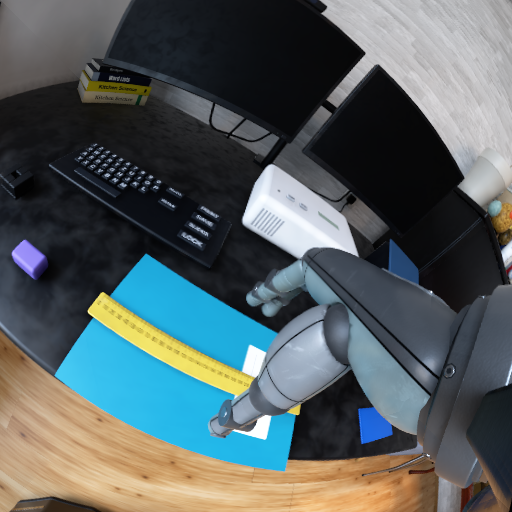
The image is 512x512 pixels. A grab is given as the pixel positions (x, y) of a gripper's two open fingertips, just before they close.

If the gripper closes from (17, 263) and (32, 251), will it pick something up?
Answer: No

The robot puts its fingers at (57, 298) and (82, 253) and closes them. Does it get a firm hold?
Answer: No

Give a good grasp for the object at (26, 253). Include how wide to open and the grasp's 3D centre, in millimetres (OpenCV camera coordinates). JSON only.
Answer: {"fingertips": [[18, 277], [42, 249]], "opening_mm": 52, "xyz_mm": [-282, 9, 182]}

